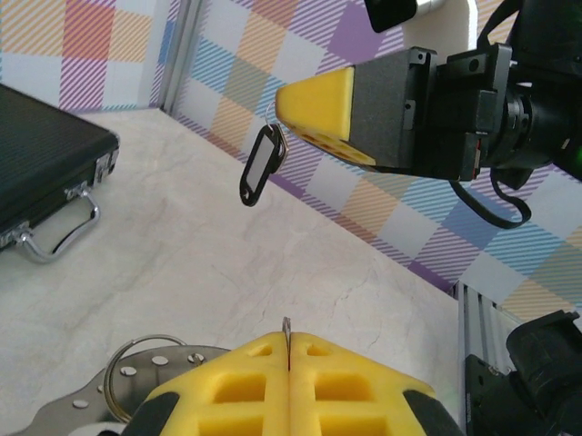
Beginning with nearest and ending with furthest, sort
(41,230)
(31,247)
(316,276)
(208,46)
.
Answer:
(31,247)
(41,230)
(316,276)
(208,46)

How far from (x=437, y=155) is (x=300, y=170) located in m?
0.580

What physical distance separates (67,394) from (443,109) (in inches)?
12.47

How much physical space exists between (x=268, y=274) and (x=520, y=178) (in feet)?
1.007

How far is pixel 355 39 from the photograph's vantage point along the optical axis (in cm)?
63.8

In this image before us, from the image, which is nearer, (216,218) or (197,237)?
(197,237)

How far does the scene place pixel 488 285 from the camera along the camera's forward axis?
0.671m

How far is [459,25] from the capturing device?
0.190 m

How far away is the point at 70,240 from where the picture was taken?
0.363 meters

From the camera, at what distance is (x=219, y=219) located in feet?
1.714

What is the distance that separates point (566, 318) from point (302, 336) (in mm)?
394

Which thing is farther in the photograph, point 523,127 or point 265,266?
point 265,266

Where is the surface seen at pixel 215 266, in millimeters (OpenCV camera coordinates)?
(-85, 58, 437)

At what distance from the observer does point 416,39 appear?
212 mm

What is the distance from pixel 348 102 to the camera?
169 mm

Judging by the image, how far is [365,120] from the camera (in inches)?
6.85

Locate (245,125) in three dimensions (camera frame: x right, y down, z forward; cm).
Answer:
(-8.9, -20.5, 78.2)

